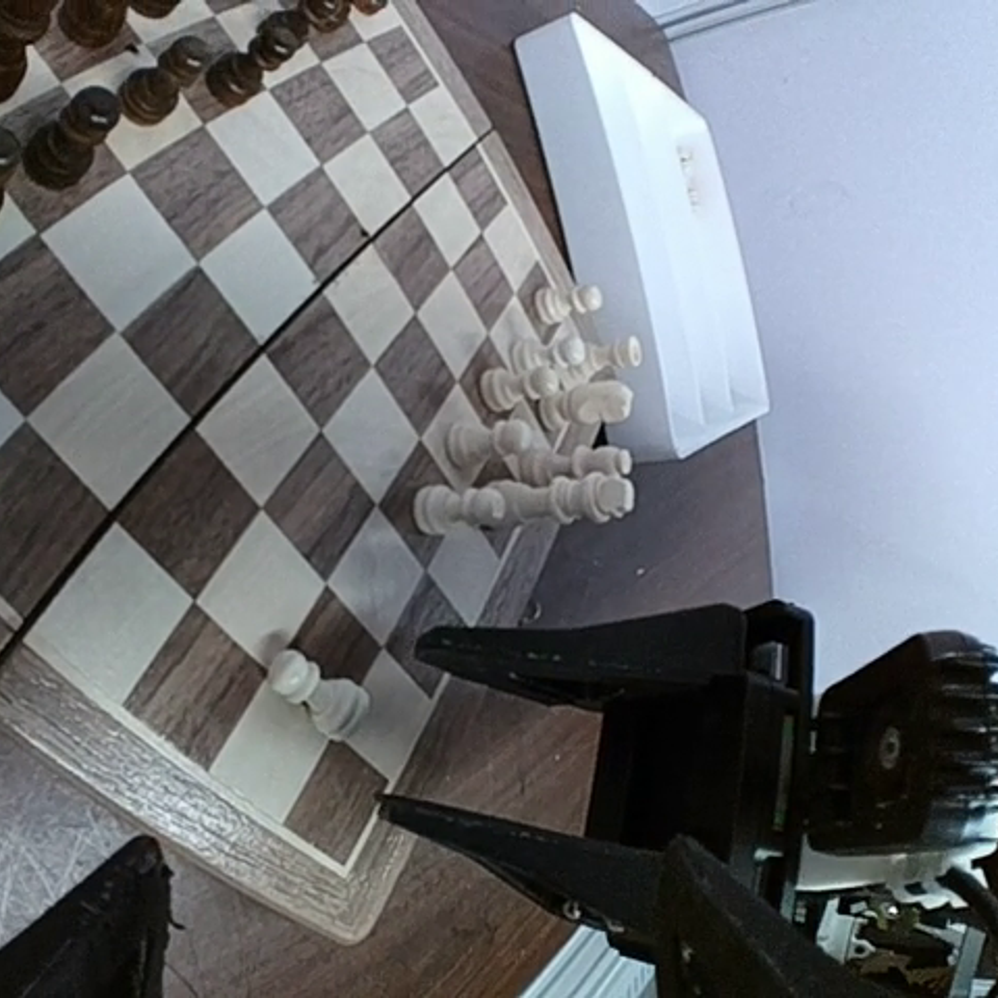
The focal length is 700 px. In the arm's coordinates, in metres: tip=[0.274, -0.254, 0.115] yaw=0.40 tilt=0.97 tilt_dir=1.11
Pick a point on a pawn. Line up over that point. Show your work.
Pawn: pixel (59, 154)
Where the gripper would land: (153, 780)
Offset right in the image ≈ -0.042 m
Offset up in the image ≈ 0.136 m
Image right, in the arm's axes = (cos(yaw), sin(yaw)) = (cos(0.40), sin(0.40)) = (0.921, 0.389)
Image up, in the arm's axes = (-sin(yaw), cos(yaw)) = (-0.389, 0.921)
Move = offset right × image right + offset up × image up = -0.042 × (0.921, 0.389) + 0.136 × (-0.389, 0.921) = (-0.092, 0.109) m
Target = tip + move = (0.274, -0.254) + (-0.092, 0.109) = (0.182, -0.145) m
Distance to move = √((-0.092)² + 0.109²) = 0.143 m
Lined up before the move (within 0.02 m)? 0.143 ≥ 0.02, so no
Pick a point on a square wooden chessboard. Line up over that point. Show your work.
Square wooden chessboard: pixel (132, 445)
Where the gripper would land: (153, 780)
Offset right in the image ≈ -0.009 m
Offset up in the image ≈ 0.077 m
Image right, in the arm's axes = (cos(yaw), sin(yaw)) = (cos(0.40), sin(0.40)) = (0.921, 0.389)
Image up, in the arm's axes = (-sin(yaw), cos(yaw)) = (-0.389, 0.921)
Move = offset right × image right + offset up × image up = -0.009 × (0.921, 0.389) + 0.077 × (-0.389, 0.921) = (-0.038, 0.067) m
Target = tip + move = (0.274, -0.254) + (-0.038, 0.067) = (0.236, -0.187) m
Distance to move = √((-0.038)² + 0.067²) = 0.077 m
Lined up before the move (within 0.02 m)? 0.077 ≥ 0.02, so no
